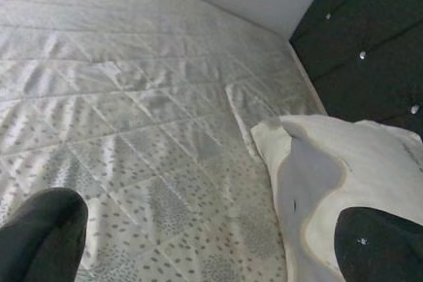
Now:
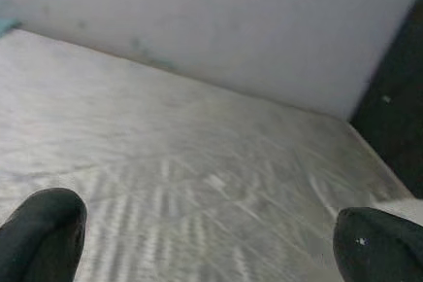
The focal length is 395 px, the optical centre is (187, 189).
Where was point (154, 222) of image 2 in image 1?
[12, 96]
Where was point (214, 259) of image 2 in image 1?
[77, 144]
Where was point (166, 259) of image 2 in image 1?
[13, 136]
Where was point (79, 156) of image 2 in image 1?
out of view
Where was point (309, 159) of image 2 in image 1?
[230, 67]
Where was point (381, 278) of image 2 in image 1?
on the gripper
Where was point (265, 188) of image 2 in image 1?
[169, 85]
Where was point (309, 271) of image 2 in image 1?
[190, 173]
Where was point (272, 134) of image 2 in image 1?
[197, 35]
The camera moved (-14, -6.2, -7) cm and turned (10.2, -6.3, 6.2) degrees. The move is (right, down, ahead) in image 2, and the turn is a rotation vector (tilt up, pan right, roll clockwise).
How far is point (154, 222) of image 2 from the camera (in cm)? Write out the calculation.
Same point in image 1: (12, 96)
Lens distortion: small
Corrected for the turn = (12, 96) rotated by (-10.2, 6.3, -6.2) degrees = (60, 186)
Parallax in x = 60 − 154 = -94 px
Pixels from centre = 60 − 187 = -127 px
Depth = (focal length × move right − pixels from centre × move ahead) / parallax = (395 × (-14) − (-127) × (-7)) / (-94) = (-5530 − 889) / (-94) = -6419 / (-94) = 68.3 cm
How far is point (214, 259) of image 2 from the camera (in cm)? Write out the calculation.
Same point in image 1: (77, 144)
Lens distortion: small
Corrected for the turn = (77, 144) rotated by (-10.2, 6.3, -6.2) degrees = (122, 224)
Parallax in x = 122 − 214 = -92 px
Pixels from centre = 122 − 187 = -65 px
Depth = (focal length × move right − pixels from centre × move ahead) / parallax = (395 × (-14) − (-65) × (-7)) / (-92) = (-5530 − 455) / (-92) = -5985 / (-92) = 65.1 cm
